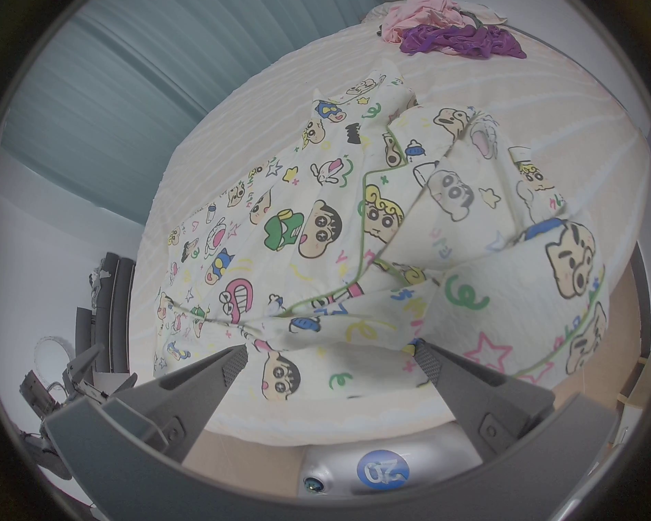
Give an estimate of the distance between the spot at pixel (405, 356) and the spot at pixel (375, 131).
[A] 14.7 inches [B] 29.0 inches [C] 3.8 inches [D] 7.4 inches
[D]
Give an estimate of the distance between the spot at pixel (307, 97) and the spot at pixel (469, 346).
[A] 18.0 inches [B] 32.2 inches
[A]
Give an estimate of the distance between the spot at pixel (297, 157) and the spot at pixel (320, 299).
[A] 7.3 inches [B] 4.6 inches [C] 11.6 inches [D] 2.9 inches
[A]
